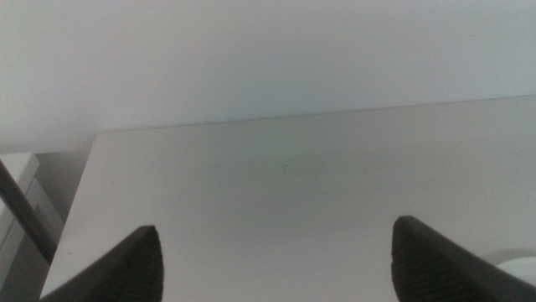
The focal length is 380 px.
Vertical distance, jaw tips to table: 27.9 centimeters
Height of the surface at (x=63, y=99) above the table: 6.4 centimeters
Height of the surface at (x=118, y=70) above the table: 10.8 centimeters
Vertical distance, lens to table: 37.8 centimeters
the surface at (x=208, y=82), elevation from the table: 7.6 centimeters
